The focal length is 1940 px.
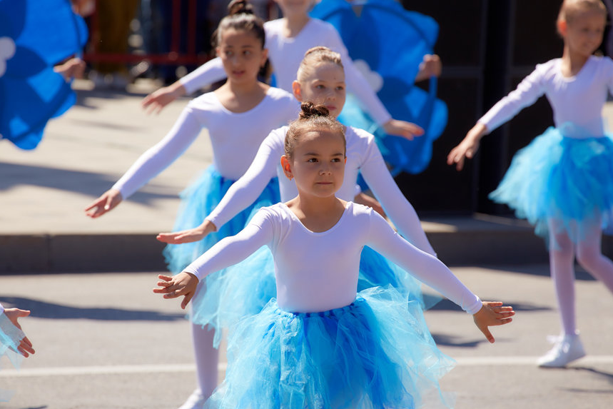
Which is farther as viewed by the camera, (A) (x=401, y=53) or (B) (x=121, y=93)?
(B) (x=121, y=93)

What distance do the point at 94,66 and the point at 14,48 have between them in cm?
1821

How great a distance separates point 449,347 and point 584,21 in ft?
7.18

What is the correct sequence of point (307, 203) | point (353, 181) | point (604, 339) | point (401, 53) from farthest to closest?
point (401, 53)
point (604, 339)
point (353, 181)
point (307, 203)

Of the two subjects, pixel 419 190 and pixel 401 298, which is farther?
pixel 419 190

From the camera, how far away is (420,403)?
6993mm

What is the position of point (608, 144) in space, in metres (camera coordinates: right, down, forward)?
(1.77, -0.35, 11.38)

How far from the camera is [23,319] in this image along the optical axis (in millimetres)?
12237

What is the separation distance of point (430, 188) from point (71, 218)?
3390mm

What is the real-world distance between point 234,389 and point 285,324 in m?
0.29

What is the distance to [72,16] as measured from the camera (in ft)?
40.7

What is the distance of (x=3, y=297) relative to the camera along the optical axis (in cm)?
1326

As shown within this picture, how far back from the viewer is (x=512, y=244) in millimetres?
16734

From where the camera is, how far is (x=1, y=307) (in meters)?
7.13

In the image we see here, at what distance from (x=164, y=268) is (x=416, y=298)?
7202mm

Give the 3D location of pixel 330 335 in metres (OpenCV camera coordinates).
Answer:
(0.08, 0.46, 6.80)

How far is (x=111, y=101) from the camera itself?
28927 millimetres

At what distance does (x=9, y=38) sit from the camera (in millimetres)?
12230

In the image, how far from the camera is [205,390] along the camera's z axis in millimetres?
9315

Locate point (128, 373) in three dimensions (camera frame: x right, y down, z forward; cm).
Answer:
(-96, 92, 1052)

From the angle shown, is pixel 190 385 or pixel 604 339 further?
pixel 604 339

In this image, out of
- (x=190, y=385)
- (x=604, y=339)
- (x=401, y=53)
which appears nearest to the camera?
(x=190, y=385)

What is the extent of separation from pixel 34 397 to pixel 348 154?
8.14ft
